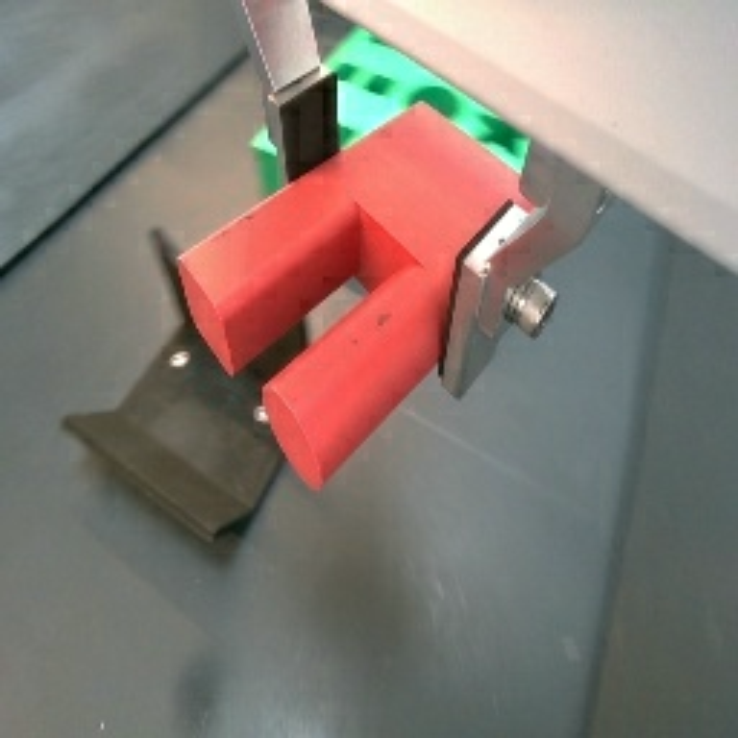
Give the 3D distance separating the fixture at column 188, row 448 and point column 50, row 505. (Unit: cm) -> 9.2cm
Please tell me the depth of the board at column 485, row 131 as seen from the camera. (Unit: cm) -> 40.0cm
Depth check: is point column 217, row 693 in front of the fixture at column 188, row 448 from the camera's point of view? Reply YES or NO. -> YES
